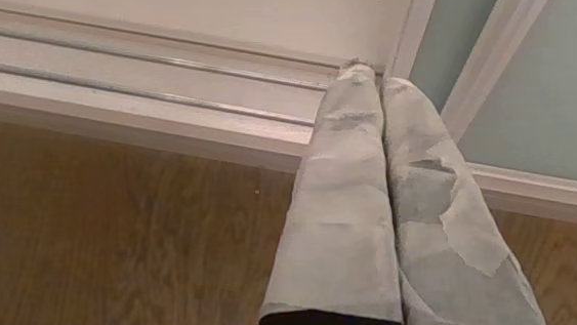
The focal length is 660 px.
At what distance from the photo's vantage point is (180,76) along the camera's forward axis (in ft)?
2.29

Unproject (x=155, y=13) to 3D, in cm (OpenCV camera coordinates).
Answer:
(-14.4, -16.2, 71.4)

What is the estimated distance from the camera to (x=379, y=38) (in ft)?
2.31

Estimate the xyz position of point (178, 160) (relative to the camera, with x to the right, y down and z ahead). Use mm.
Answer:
(-122, -3, 746)

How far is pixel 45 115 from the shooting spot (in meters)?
0.74

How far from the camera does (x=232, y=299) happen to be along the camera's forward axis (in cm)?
69.7

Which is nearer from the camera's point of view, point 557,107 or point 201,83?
point 557,107

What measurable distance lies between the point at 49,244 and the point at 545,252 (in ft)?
1.76

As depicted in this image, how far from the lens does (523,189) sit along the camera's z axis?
0.67 meters

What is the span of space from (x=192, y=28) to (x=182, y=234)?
0.730 feet

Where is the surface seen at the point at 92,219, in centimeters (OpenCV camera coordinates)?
(-21.1, 6.2, 72.5)

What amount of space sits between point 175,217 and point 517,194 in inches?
14.41

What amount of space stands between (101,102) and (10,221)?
6.62 inches

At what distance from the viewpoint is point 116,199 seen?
0.73 meters

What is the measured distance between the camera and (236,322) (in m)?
0.69

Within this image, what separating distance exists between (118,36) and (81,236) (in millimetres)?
219

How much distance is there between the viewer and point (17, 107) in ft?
2.34

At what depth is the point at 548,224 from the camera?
0.73 meters

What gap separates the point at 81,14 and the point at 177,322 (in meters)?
0.34
